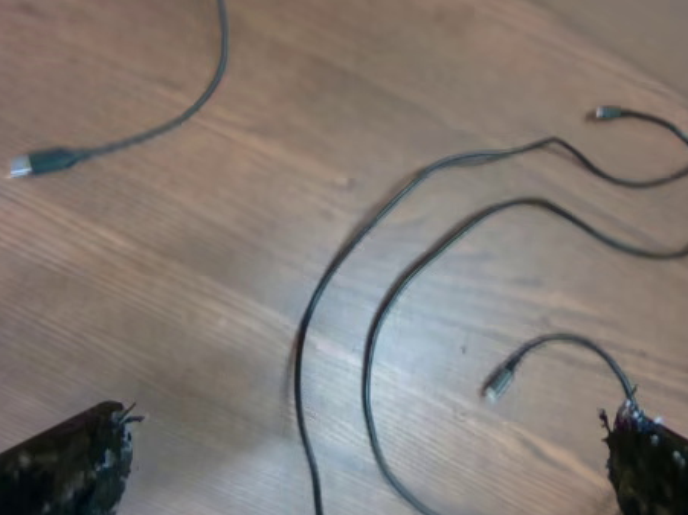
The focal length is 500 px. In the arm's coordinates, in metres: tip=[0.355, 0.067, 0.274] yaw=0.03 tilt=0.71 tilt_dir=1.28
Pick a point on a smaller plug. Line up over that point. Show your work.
Smaller plug: pixel (46, 160)
Spot straight below the gripper: (276, 380)
Gap right in the image ≈ -0.166 m
Gap up in the image ≈ 0.149 m
Image right, in the arm's axes = (cos(yaw), sin(yaw)) = (cos(0.03), sin(0.03)) = (1.000, 0.030)
Image up, in the arm's axes = (-sin(yaw), cos(yaw)) = (-0.030, 1.000)
Move = gap right × image right + gap up × image up = -0.166 × (1.000, 0.030) + 0.149 × (-0.030, 1.000) = (-0.170, 0.144) m
Target = tip + move = (0.355, 0.067) + (-0.170, 0.144) = (0.185, 0.211) m
Length of the move = √((-0.170)² + 0.144²) = 0.223 m
Lined up already (within 0.02 m)? 0.223 ≥ 0.02, so no
